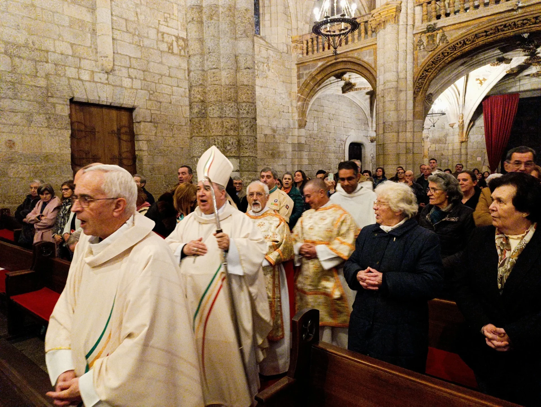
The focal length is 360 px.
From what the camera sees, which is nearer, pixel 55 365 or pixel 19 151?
pixel 55 365

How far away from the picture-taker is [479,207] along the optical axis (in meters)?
3.20

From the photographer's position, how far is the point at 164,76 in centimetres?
877

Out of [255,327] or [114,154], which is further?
[114,154]

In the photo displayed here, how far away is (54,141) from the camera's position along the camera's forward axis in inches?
270

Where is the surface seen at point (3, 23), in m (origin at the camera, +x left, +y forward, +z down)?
(4.63, 6.16, -3.12)

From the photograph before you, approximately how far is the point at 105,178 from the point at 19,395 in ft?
5.06

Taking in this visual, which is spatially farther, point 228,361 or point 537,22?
point 537,22

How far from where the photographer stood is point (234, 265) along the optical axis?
7.34 ft

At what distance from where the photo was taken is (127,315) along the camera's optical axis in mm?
1332

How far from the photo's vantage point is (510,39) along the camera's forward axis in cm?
852

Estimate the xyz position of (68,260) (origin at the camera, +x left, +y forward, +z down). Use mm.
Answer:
(2675, 4711, 753)

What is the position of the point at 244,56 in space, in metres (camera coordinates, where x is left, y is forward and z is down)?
(0.35, 4.87, -2.02)

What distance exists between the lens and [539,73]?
1147cm

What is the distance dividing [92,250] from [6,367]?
153 cm

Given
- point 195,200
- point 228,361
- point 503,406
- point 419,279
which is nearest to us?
point 503,406

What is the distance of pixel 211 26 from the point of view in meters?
4.67

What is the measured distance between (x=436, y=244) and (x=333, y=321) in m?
1.06

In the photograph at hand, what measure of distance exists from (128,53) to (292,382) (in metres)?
8.26

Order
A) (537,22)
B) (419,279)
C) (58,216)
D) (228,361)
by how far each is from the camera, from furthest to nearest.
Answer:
(537,22), (58,216), (228,361), (419,279)

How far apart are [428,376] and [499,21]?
376 inches

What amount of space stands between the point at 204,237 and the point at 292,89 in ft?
35.3

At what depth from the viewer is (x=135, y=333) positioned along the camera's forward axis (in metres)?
1.30
